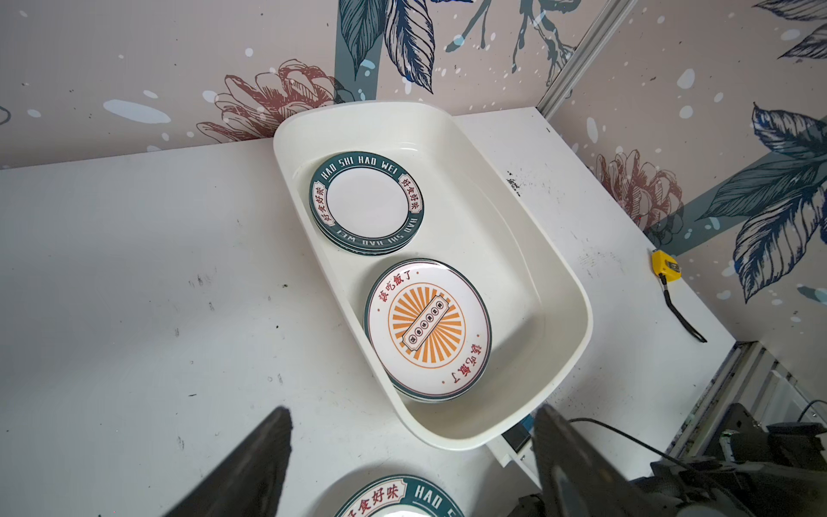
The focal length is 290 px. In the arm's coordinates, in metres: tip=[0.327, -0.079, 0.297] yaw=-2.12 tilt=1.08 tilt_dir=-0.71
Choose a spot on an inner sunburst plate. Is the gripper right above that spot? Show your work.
Inner sunburst plate: pixel (426, 315)
Where the gripper would land: (338, 447)
Error right in the image ≈ 0.101 m
Error up in the image ≈ 0.149 m
Image right, in the arm's axes = (cos(yaw), sin(yaw)) = (cos(-2.12), sin(-2.12)) = (-0.522, -0.853)
Image up, in the arm's axes = (-sin(yaw), cos(yaw)) = (0.853, -0.522)
Move = error right × image right + error up × image up = 0.101 × (-0.522, -0.853) + 0.149 × (0.853, -0.522) = (0.074, -0.164) m
Goal = tip + move = (0.327, -0.079) + (0.074, -0.164) = (0.401, -0.243) m
Length of the move = √(0.074² + (-0.164)²) = 0.180 m
Lined up (within 0.02 m)? 0.180 ≥ 0.02, so no
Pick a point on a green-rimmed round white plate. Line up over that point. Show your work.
Green-rimmed round white plate: pixel (366, 194)
Where the gripper would land: (338, 447)
Error right in the image ≈ -0.001 m
Error up in the image ≈ 0.328 m
Image right, in the arm's axes = (cos(yaw), sin(yaw)) = (cos(-2.12), sin(-2.12)) = (-0.522, -0.853)
Image up, in the arm's axes = (-sin(yaw), cos(yaw)) = (0.853, -0.522)
Move = error right × image right + error up × image up = -0.001 × (-0.522, -0.853) + 0.328 × (0.853, -0.522) = (0.280, -0.170) m
Goal = tip + move = (0.327, -0.079) + (0.280, -0.170) = (0.607, -0.249) m
Length of the move = √(0.280² + (-0.170)²) = 0.328 m
Lined up before moving (within 0.02 m)? 0.328 ≥ 0.02, so no
